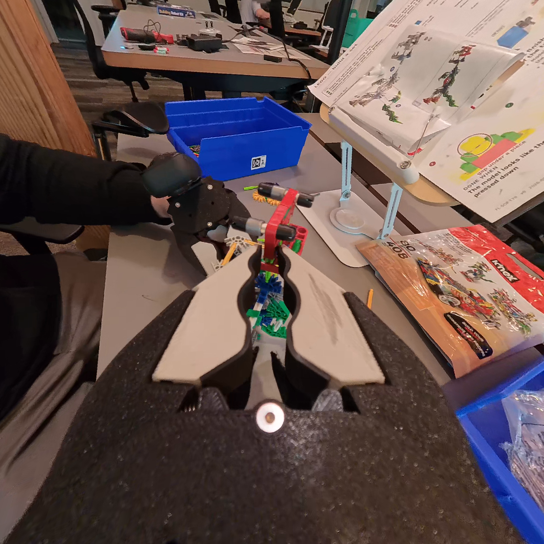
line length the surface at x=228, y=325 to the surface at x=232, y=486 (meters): 0.04
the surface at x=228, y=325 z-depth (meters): 0.08
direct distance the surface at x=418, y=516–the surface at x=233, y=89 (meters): 1.05
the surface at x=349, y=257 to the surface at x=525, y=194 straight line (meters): 0.23
